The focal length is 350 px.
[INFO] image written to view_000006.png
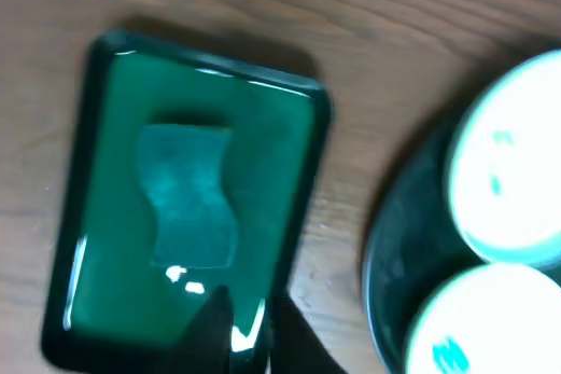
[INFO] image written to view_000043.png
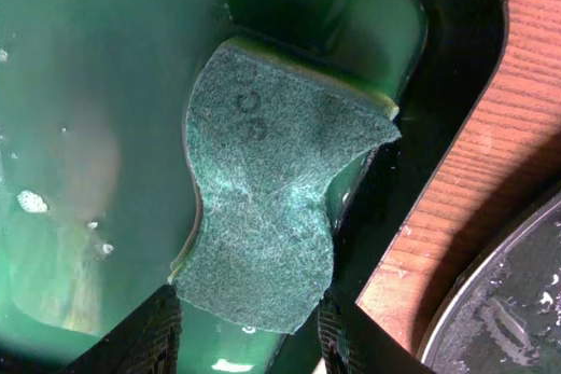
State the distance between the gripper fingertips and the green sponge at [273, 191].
2 inches
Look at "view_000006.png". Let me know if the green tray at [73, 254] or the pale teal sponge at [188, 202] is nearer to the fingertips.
the pale teal sponge
